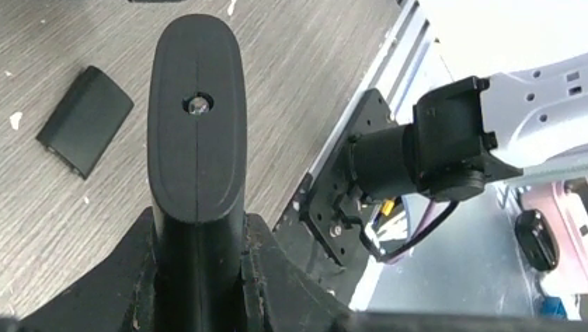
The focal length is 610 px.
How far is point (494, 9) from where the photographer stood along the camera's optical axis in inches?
30.09

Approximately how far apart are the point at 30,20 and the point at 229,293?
30.6cm

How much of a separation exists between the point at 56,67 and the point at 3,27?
3.9 centimetres

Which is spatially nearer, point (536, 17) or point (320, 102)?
point (320, 102)

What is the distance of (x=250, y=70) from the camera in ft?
1.65

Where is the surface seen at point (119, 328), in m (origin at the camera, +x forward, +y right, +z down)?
(0.074, -0.022, 0.020)

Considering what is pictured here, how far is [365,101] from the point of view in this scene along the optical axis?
0.62 meters

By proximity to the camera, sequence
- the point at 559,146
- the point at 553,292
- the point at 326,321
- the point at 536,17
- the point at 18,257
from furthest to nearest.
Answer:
the point at 553,292, the point at 536,17, the point at 559,146, the point at 18,257, the point at 326,321

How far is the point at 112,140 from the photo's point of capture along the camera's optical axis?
1.233 feet

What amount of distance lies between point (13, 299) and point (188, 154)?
269mm

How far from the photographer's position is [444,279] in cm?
68.9

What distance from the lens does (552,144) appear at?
18.04 inches

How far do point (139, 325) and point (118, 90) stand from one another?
1.043 ft

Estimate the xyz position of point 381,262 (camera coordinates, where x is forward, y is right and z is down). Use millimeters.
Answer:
(594, 79, 91)

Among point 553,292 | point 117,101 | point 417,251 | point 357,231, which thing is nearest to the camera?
point 117,101

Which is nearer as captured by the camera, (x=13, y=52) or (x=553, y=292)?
(x=13, y=52)

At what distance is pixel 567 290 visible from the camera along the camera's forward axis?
0.92 metres

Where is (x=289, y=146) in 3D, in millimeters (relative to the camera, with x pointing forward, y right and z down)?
(523, -6, -17)

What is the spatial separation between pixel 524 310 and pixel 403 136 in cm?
42.6

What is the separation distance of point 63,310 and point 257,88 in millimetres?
431

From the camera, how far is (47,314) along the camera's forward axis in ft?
0.26

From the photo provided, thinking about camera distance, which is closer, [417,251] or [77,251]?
[77,251]

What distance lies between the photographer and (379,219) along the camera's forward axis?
595 millimetres
